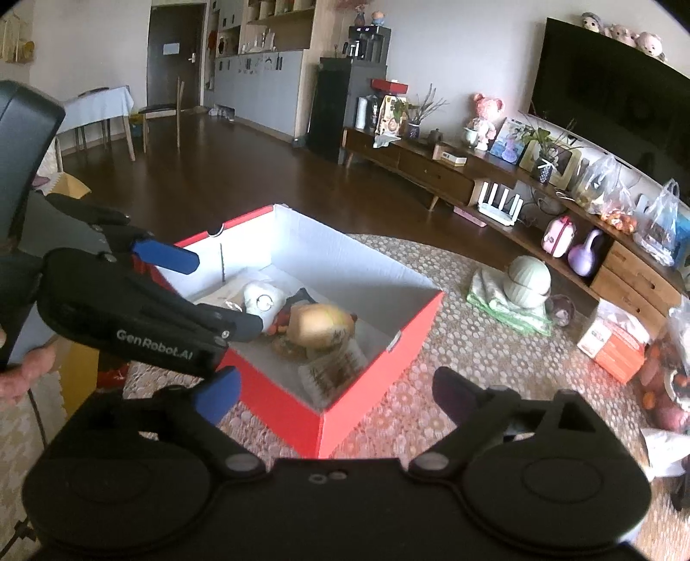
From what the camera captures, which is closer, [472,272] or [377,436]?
[377,436]

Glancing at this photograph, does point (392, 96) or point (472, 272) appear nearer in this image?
point (472, 272)

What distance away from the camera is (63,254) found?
0.302 feet

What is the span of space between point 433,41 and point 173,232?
86.03 inches

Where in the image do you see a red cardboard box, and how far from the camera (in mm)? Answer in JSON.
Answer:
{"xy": [280, 410], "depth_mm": 256}

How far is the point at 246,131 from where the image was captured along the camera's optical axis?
10.858ft

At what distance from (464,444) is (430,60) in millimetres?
2563

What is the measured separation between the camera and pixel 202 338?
126 mm

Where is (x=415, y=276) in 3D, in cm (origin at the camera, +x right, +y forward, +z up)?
(8.9, 36.7, 2.1)

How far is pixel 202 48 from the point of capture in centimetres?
357.5

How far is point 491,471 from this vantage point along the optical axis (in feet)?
0.164

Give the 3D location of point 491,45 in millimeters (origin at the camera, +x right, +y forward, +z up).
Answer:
(981, 1421, 1600)

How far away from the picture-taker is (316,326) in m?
0.327

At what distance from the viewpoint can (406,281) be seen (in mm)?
377

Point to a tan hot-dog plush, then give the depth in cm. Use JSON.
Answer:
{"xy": [321, 326], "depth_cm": 32.9}

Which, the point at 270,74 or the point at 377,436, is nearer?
the point at 377,436

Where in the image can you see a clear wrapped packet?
(334, 367)

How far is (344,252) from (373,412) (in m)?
0.205

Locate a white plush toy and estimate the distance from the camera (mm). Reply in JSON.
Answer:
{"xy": [261, 298], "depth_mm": 364}

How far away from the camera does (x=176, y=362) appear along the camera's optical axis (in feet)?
0.384

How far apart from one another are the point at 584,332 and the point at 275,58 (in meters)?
3.503
